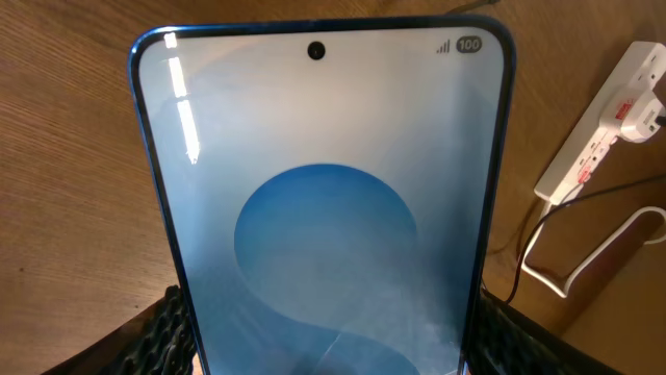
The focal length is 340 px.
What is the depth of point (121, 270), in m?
0.257
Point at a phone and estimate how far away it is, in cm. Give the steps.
Pixel: (325, 123)
Edges: (158, 195), (492, 195)
Size in the image = 492 − 158 = 334 px
Physical size ≈ 7.3 cm
Depth = focal length × physical size ÷ size in the image = 340 × 7.3 ÷ 334 = 7.4 cm
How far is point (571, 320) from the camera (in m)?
0.725
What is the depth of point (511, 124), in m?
0.369
